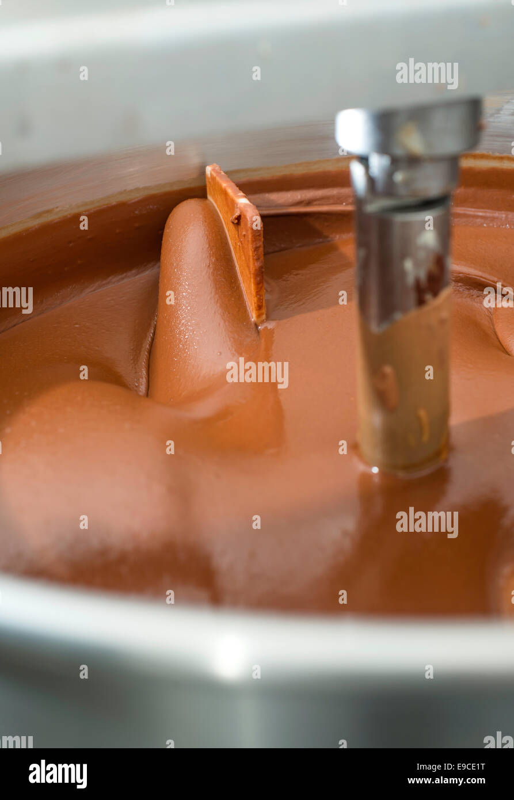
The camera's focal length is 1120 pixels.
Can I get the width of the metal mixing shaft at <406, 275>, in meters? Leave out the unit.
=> 0.032
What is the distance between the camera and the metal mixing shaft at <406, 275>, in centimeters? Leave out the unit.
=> 40.0
